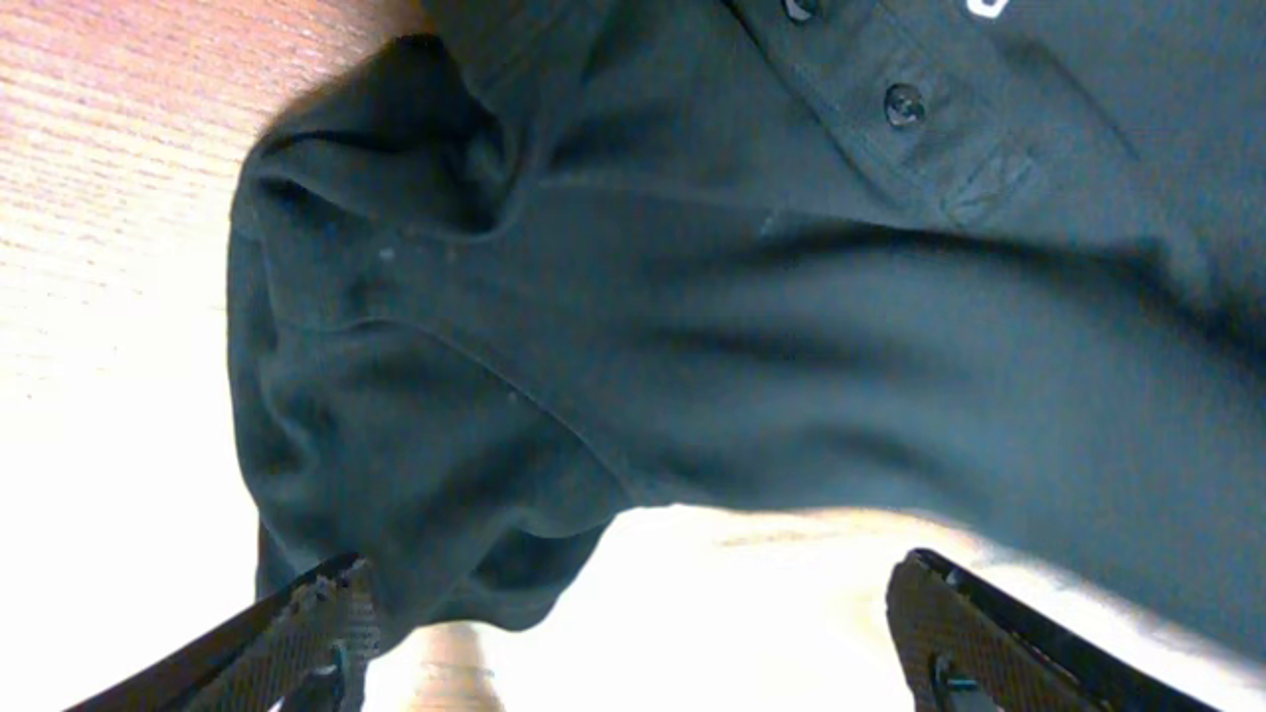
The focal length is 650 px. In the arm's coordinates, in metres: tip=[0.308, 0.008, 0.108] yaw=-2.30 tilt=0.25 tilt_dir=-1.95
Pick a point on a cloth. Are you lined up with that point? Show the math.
Cloth: pixel (740, 254)
Spot straight below the gripper: (543, 327)
Gap right in the picture ≈ 0.063 m
Gap up in the picture ≈ 0.023 m
Picture right, in the arm's axes = (cos(yaw), sin(yaw)) = (cos(-2.30), sin(-2.30)) = (-0.666, -0.746)
Picture up, in the arm's axes = (-sin(yaw), cos(yaw)) = (0.746, -0.666)
Move = gap right × picture right + gap up × picture up = 0.063 × (-0.666, -0.746) + 0.023 × (0.746, -0.666) = (-0.025, -0.062) m
New position = tip + move = (0.308, 0.008) + (-0.025, -0.062) = (0.283, -0.054) m
Distance to move = √((-0.025)² + (-0.062)²) = 0.067 m
Lined up (within 0.02 m)? 0.067 ≥ 0.02, so no
